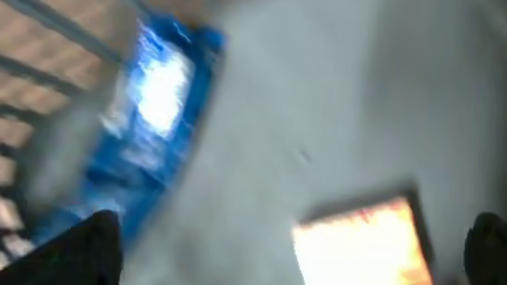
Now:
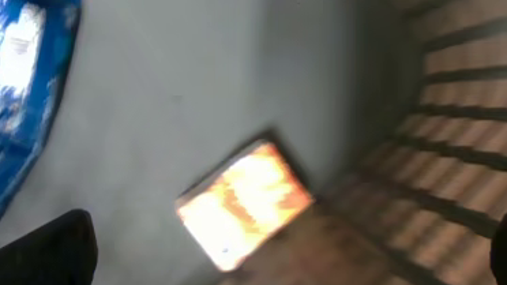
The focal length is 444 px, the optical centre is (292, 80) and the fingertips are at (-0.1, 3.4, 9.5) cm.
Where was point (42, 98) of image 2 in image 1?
[182, 137]
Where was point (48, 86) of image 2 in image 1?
[187, 126]
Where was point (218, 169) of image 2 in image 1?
[347, 211]
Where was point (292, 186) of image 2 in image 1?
[419, 260]
